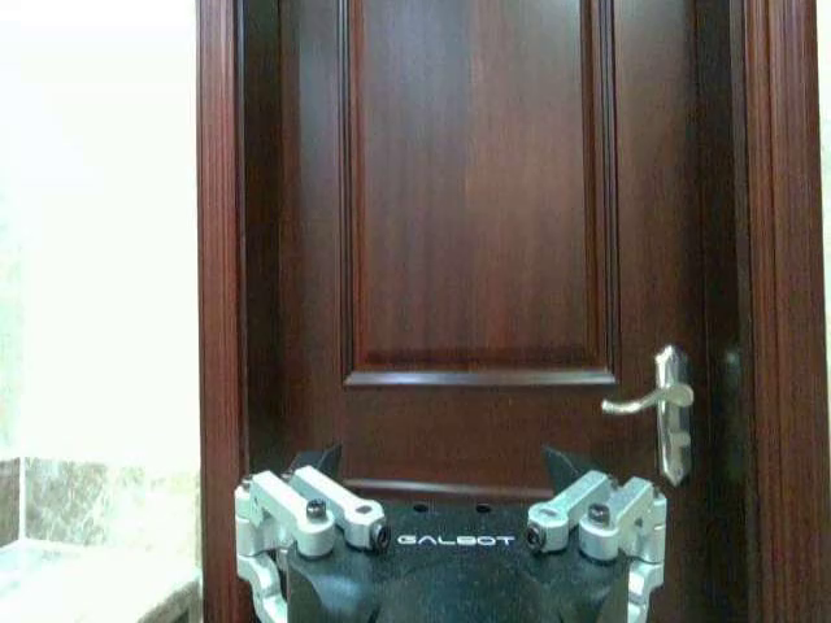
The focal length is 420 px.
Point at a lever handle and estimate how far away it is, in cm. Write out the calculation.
Pixel: (677, 395)
Edge pixels: (601, 405), (692, 393)
Size in the image = √((692 − 601)² + (405 − 393)²) = 92 px
Real size ≈ 11.9 cm
Depth = focal length × real size ÷ size in the image = 420 × 11.9 ÷ 92 = 54.3 cm
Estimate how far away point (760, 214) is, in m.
0.505
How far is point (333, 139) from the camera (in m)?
0.753
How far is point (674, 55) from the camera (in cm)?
62.6
